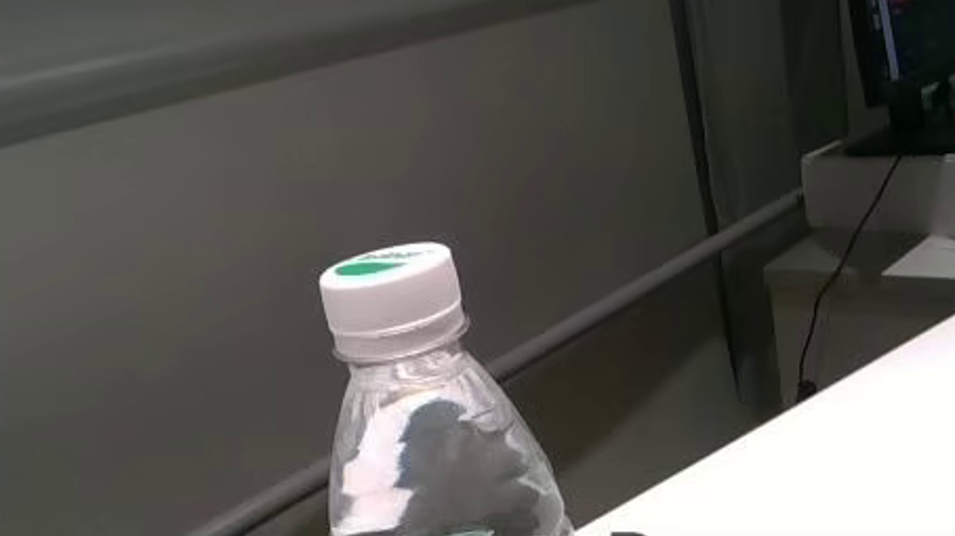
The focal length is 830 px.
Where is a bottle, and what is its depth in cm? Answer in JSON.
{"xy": [451, 526], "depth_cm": 17.8}
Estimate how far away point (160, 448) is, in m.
0.780
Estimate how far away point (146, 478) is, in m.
0.776
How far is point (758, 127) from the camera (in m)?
1.290
